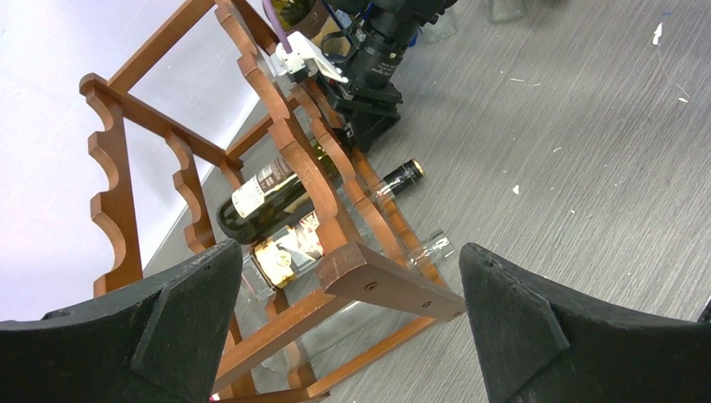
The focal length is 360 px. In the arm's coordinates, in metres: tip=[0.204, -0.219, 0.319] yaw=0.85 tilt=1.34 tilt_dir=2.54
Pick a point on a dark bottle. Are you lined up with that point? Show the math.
Dark bottle: pixel (270, 203)
Where the gripper would land if lowered straight down: (481, 323)
Offset right in the image ≈ -0.243 m
Offset up in the image ≈ 0.163 m
Image right, in the arm's axes = (cos(yaw), sin(yaw)) = (cos(0.85), sin(0.85)) = (0.660, 0.751)
Image up, in the arm's axes = (-sin(yaw), cos(yaw)) = (-0.751, 0.660)
Move = offset right × image right + offset up × image up = -0.243 × (0.660, 0.751) + 0.163 × (-0.751, 0.660) = (-0.283, -0.075) m
Goal = tip + move = (0.204, -0.219) + (-0.283, -0.075) = (-0.079, -0.294) m
Distance to move = √((-0.283)² + (-0.075)²) = 0.293 m
Lined up (within 0.02 m)? 0.293 ≥ 0.02, so no
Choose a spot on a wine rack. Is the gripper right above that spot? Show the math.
Wine rack: pixel (351, 269)
Where the gripper would land if lowered straight down: (481, 323)
Offset right in the image ≈ -0.018 m
Offset up in the image ≈ 0.001 m
Image right, in the arm's axes = (cos(yaw), sin(yaw)) = (cos(0.85), sin(0.85)) = (0.660, 0.751)
Image up, in the arm's axes = (-sin(yaw), cos(yaw)) = (-0.751, 0.660)
Move = offset right × image right + offset up × image up = -0.018 × (0.660, 0.751) + 0.001 × (-0.751, 0.660) = (-0.013, -0.013) m
Goal = tip + move = (0.204, -0.219) + (-0.013, -0.013) = (0.191, -0.232) m
Distance to move = √((-0.013)² + (-0.013)²) = 0.018 m
Lined up (within 0.02 m)? 0.018 < 0.02, so yes
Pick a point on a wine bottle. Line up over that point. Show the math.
Wine bottle: pixel (282, 258)
Where the gripper would land if lowered straight down: (481, 323)
Offset right in the image ≈ -0.214 m
Offset up in the image ≈ 0.083 m
Image right, in the arm's axes = (cos(yaw), sin(yaw)) = (cos(0.85), sin(0.85)) = (0.660, 0.751)
Image up, in the arm's axes = (-sin(yaw), cos(yaw)) = (-0.751, 0.660)
Move = offset right × image right + offset up × image up = -0.214 × (0.660, 0.751) + 0.083 × (-0.751, 0.660) = (-0.204, -0.106) m
Goal = tip + move = (0.204, -0.219) + (-0.204, -0.106) = (0.000, -0.325) m
Distance to move = √((-0.204)² + (-0.106)²) = 0.230 m
Lined up to begin with (within 0.02 m)? 0.230 ≥ 0.02, so no
